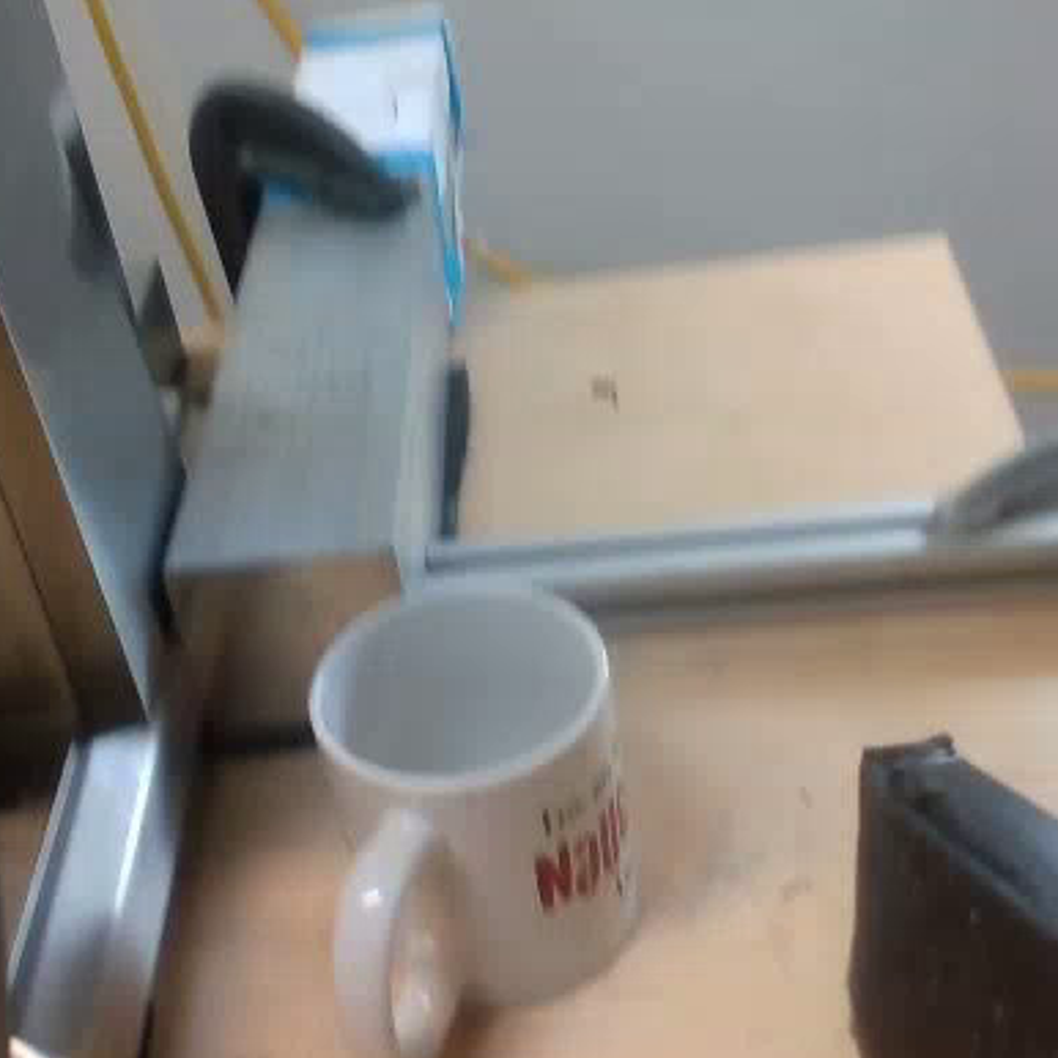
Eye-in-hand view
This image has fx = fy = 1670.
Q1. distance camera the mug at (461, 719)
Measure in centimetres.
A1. The camera is 49.7 centimetres from the mug at (461, 719).

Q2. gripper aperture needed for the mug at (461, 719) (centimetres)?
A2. Somewhere near 7.6 centimetres.

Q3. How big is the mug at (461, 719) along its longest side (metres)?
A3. Best guess, 0.115 metres.

